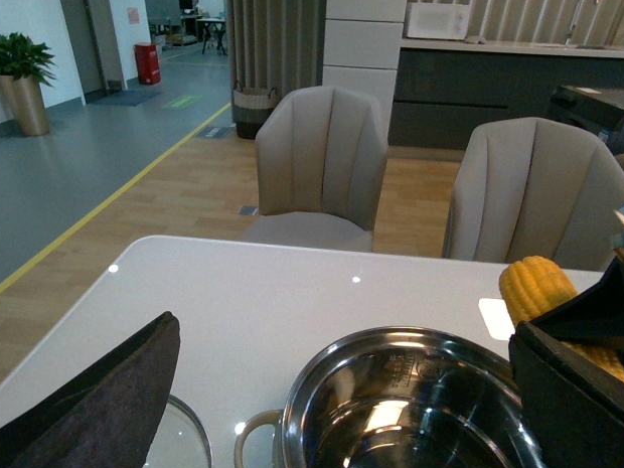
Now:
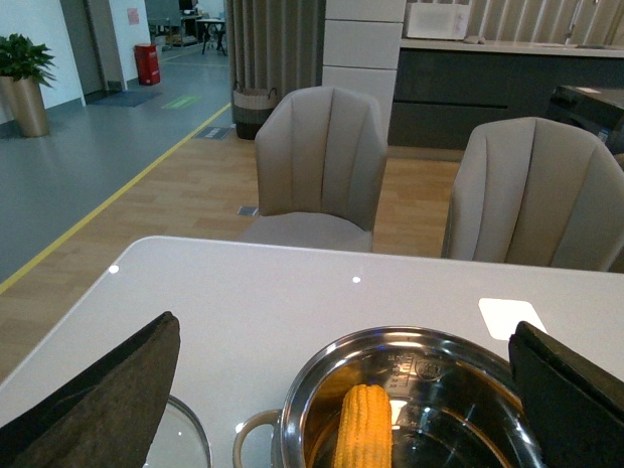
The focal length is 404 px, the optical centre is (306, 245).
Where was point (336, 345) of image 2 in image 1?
[338, 345]
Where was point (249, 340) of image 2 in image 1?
[249, 340]
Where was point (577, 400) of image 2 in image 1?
on the gripper
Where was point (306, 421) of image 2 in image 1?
[307, 421]
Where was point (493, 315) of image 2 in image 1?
[494, 315]
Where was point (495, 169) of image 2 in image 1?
[496, 169]
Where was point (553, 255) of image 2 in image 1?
[553, 255]
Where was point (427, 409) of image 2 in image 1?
[428, 409]
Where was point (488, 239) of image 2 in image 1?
[489, 238]
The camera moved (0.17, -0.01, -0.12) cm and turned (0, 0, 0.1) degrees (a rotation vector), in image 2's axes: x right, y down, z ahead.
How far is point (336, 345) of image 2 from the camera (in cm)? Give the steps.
Same point in image 1: (338, 345)
Lens distortion: small
Without the rotation = (338, 345) rotated by (0, 0, -0.1) degrees = (338, 345)
Shift in x = 338 - 336 = 2 px, too small to triangulate
Depth ≈ 38.5 cm
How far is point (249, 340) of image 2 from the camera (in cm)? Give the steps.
Same point in image 1: (249, 340)
Lens distortion: small
Without the rotation = (249, 340) rotated by (0, 0, -0.1) degrees = (249, 340)
Shift in x = 249 - 249 = 0 px, too small to triangulate
Depth ≈ 59.4 cm
